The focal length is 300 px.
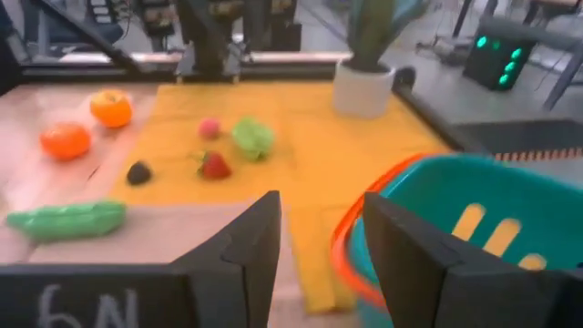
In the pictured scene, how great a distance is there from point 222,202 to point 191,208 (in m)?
0.033

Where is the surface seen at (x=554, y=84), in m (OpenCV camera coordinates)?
(2.496, -0.749, 2.772)

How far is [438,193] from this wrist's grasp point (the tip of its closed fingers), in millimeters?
192

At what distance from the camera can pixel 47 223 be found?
262 millimetres

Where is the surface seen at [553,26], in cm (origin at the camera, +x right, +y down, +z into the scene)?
(255.4, -132.4, 285.0)

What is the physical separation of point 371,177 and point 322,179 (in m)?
0.064

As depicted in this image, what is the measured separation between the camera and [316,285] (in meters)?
0.250

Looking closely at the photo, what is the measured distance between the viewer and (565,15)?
2753 mm

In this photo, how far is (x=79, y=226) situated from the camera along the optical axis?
267 millimetres

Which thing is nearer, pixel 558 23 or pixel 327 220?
pixel 327 220

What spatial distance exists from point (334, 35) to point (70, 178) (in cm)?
360.4

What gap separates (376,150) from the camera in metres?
0.422

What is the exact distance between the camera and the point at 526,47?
264.7 centimetres

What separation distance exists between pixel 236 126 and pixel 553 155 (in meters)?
2.413

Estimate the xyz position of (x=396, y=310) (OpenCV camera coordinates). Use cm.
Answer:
(2.9, 4.0, 8.0)

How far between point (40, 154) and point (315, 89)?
1.466 feet

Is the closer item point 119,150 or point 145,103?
point 119,150

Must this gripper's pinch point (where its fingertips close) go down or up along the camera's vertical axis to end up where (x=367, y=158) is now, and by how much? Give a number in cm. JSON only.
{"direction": "up", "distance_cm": 2.6}

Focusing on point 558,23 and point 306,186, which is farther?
point 558,23

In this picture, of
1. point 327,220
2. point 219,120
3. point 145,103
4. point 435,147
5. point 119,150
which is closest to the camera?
point 327,220

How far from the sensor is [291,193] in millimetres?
341

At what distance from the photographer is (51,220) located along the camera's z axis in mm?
263

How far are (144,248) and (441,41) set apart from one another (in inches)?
169.51

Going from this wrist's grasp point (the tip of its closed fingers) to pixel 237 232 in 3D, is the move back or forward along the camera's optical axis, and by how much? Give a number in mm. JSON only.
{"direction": "back", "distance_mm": 35}

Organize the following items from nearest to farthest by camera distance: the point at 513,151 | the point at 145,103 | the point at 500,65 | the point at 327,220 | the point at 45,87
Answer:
1. the point at 327,220
2. the point at 145,103
3. the point at 45,87
4. the point at 513,151
5. the point at 500,65

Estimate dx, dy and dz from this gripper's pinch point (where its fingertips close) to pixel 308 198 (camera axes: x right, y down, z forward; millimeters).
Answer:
(11, 20, 228)

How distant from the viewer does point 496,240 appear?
256 millimetres
